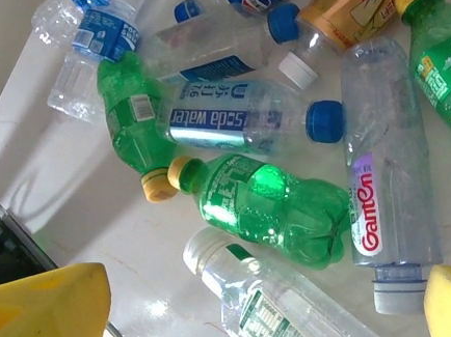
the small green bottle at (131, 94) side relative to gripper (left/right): left
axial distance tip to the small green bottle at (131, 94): 29.9cm
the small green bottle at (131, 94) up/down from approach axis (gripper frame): 6.6cm down
